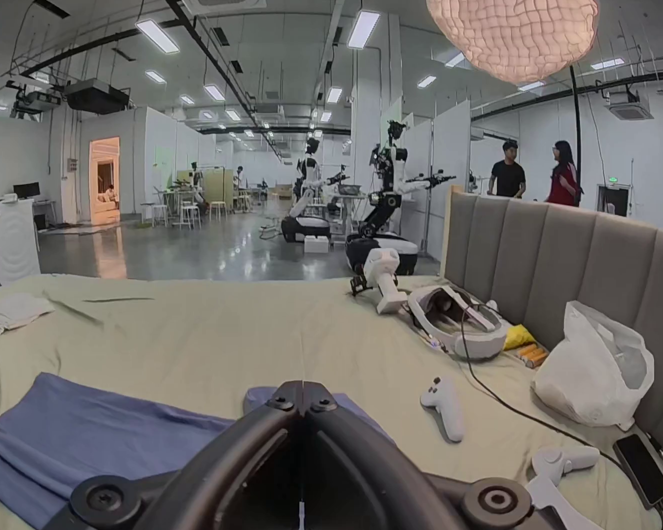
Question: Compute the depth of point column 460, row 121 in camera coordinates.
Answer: I'd estimate 2.40 m.

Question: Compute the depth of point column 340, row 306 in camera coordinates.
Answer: I'd estimate 0.84 m.

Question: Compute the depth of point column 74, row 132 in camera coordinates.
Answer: I'd estimate 4.54 m.

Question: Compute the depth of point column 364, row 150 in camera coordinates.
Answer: I'd estimate 5.53 m.

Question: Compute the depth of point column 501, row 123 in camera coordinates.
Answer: I'd estimate 6.84 m.

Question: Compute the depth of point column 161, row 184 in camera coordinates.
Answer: I'd estimate 6.07 m.

